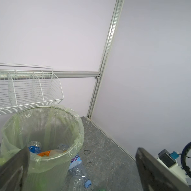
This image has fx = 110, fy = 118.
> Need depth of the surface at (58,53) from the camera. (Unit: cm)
59.6 cm.
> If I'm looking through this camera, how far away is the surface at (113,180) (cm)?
58.3 cm.
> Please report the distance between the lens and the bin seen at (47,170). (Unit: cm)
28.1 cm.
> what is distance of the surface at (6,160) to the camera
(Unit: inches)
10.2 in.
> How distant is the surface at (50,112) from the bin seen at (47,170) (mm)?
250 mm.
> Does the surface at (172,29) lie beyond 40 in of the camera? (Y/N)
N.
